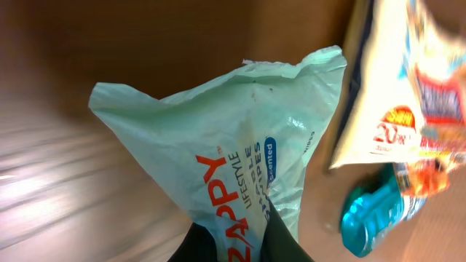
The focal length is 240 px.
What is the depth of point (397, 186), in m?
0.27
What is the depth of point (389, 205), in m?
0.26
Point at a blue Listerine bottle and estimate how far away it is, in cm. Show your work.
Location: (376, 210)
Opposite edges: (342, 237), (398, 190)
Span in pixels = sqrt((398 - 342)^2 + (237 - 190)^2) = 73 px
True span: about 8.4 cm
Depth = focal length * true span / span in pixels = 240 * 8.4 / 73 = 27.6 cm
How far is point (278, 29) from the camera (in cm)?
13.4
